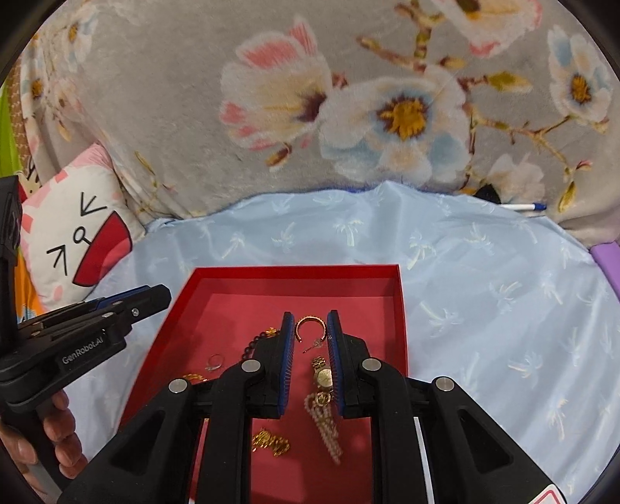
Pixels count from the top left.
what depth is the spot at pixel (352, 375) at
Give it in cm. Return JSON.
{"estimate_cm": 7.5}
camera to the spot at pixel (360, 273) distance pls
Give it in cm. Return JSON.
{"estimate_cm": 23.8}
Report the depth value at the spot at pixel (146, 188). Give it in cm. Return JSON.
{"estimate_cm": 43.6}
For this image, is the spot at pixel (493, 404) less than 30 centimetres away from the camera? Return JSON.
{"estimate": true}
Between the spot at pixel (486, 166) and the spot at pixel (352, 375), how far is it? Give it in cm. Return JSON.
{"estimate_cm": 37.4}
